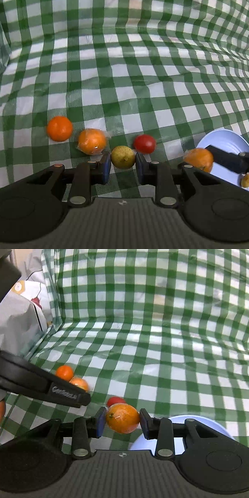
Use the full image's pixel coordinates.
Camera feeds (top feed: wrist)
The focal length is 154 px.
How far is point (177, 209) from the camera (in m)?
0.055
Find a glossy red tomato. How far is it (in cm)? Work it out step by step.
Location: (145, 143)
Edges: (134, 139), (155, 148)
Size in the image = sqrt((155 - 134)^2 + (148 - 139)^2) = 23 px
True size ≈ 3.6 cm
Depth = focal length * true size / size in the image = 154 * 3.6 / 23 = 24.1 cm
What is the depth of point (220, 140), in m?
0.255
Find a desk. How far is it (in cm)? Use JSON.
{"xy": [128, 73], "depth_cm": 30.1}
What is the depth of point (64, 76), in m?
0.272
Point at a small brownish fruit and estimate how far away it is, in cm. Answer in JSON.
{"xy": [247, 180], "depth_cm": 21.3}
